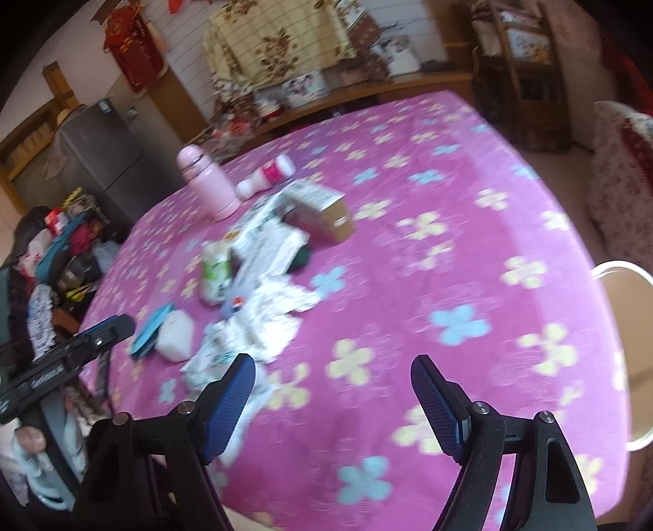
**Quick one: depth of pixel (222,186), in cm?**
From where the picture was taken, pixel (222,186) is about 41.4 centimetres away.

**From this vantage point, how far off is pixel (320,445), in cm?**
Pixel (320,445) appears at a camera distance of 15.7 centimetres.

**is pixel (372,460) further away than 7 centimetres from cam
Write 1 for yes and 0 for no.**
1

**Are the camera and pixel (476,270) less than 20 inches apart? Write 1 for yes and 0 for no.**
1

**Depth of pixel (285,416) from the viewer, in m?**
Along the camera's viewing axis, pixel (285,416) is 0.181 metres out.

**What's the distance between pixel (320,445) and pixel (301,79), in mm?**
distance from pixel (320,445) to pixel (301,79) is roughly 1691 millimetres

